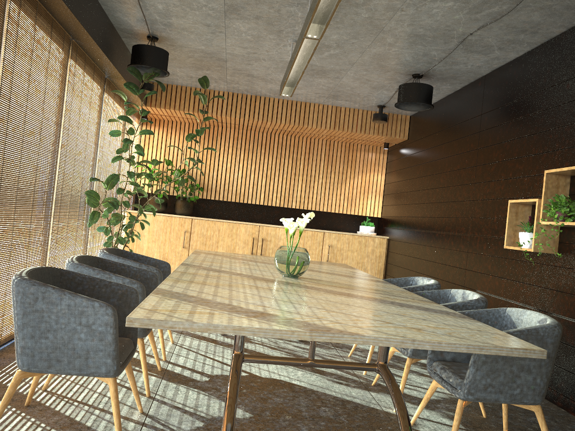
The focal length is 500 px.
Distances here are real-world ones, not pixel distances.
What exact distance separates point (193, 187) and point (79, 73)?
388 centimetres

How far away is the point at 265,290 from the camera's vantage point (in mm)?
3115

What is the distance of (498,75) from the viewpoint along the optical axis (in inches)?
237

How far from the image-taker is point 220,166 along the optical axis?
9733mm

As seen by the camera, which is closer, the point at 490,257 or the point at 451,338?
the point at 451,338

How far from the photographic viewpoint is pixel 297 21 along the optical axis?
527 cm

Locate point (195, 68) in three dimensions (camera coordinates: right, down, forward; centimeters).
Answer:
(-136, -219, 740)

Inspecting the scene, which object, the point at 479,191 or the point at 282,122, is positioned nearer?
the point at 479,191

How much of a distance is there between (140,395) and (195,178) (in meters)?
6.45

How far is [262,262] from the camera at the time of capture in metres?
5.10

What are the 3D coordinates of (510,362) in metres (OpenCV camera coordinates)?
(1.33, 0.88, 2.97)

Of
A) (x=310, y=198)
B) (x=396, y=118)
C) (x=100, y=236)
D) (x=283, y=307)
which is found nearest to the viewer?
(x=283, y=307)

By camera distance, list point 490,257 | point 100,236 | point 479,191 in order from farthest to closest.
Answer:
point 100,236
point 479,191
point 490,257

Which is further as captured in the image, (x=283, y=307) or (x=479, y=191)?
(x=479, y=191)

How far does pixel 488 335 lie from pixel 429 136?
6.03 m

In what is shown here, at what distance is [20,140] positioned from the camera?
4.31 meters

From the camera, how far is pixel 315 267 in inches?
200

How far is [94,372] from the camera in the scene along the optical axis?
8.93 ft

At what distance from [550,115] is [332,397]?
135 inches

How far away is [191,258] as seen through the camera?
468cm

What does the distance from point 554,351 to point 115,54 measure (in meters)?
5.69

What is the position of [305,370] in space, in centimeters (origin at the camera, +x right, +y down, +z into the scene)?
(17, 145, 466)

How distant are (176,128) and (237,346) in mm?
7740
